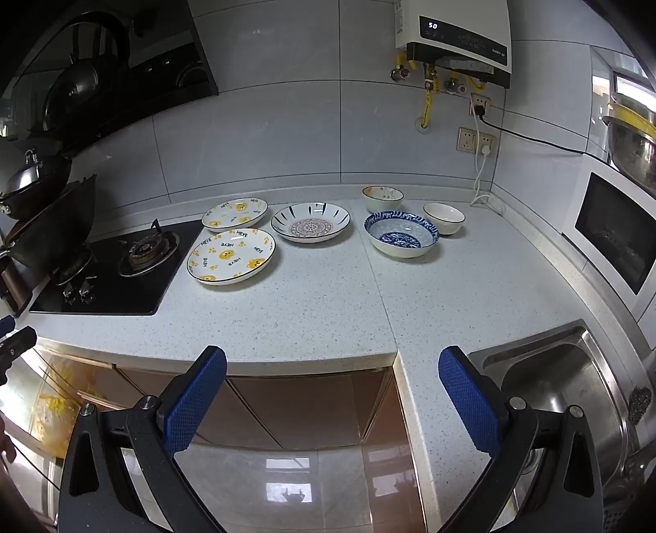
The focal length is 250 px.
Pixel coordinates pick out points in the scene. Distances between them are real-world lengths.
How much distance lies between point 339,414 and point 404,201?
0.639m

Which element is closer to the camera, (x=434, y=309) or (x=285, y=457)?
(x=434, y=309)

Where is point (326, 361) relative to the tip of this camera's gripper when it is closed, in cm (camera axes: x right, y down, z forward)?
(-0.3, 8.3, 21.6)

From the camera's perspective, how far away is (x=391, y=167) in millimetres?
723

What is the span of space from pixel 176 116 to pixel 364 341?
779 millimetres

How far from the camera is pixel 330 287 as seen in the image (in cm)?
45.4

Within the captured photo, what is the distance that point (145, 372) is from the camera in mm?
358

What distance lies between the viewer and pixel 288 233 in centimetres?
59.6

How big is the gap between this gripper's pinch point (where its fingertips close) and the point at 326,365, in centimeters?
24.0

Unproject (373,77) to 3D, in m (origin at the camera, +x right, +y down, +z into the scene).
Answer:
(0.125, -0.554, 0.532)

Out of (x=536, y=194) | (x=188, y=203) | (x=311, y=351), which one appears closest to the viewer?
(x=311, y=351)

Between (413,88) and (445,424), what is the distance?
0.796 meters

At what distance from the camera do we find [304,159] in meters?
0.689

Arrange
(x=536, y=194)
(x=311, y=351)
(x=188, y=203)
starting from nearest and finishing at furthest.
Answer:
(x=311, y=351) → (x=536, y=194) → (x=188, y=203)

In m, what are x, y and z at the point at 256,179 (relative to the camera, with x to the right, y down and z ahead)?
(-0.220, -0.298, 0.712)

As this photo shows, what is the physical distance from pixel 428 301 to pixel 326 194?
1.600 feet

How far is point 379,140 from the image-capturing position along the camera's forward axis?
2.179 feet

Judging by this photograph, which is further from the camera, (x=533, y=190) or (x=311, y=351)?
(x=533, y=190)

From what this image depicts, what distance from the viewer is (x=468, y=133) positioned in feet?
2.089

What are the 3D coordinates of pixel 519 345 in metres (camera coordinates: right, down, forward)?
(0.325, 0.116, 0.327)

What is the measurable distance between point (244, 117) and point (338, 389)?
715mm

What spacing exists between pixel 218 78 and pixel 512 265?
914mm

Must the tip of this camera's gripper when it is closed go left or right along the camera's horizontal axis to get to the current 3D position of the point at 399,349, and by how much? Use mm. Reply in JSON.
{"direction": "right", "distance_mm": 103}

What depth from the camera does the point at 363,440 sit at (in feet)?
2.404

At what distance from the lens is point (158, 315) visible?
401mm

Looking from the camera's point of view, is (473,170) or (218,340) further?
(473,170)

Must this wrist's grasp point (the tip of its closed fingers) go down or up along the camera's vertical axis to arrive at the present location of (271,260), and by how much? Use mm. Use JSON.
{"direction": "up", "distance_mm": 70}
